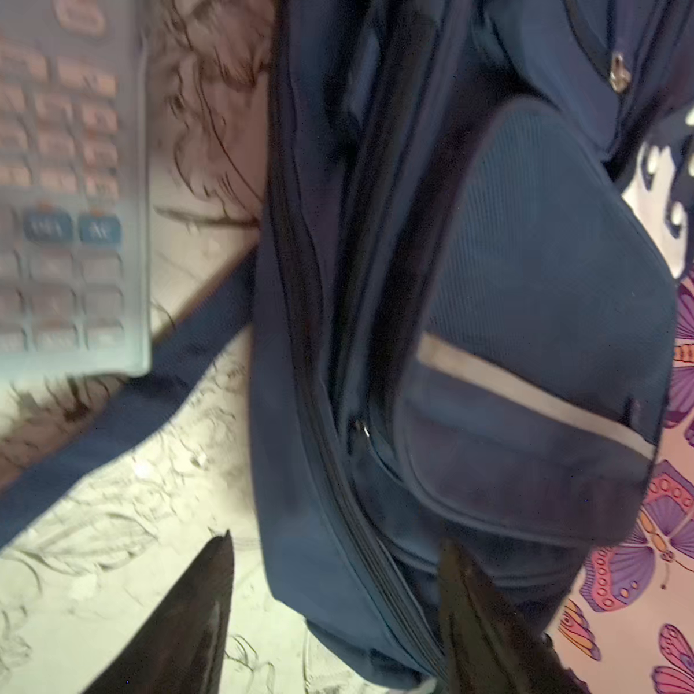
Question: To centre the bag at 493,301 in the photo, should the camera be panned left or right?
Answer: right

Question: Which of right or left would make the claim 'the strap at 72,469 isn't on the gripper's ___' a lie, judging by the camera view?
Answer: left

